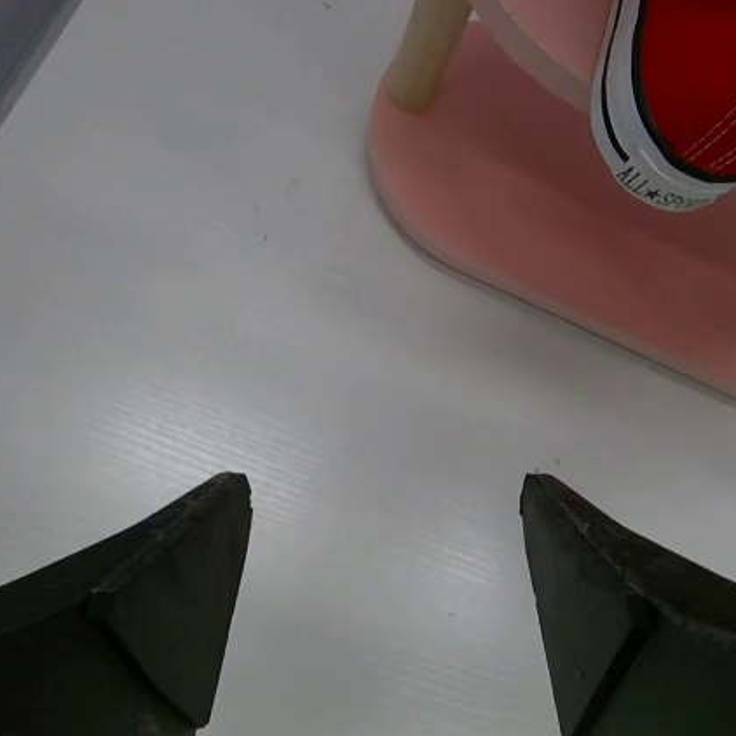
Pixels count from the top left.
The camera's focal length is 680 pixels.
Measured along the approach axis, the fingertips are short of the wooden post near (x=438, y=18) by two hundred ninety-nine millimetres.
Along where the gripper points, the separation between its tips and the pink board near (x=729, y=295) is two hundred sixty-eight millimetres.
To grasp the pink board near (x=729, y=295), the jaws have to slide right.
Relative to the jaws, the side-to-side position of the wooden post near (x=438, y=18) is twenty-one millimetres right.
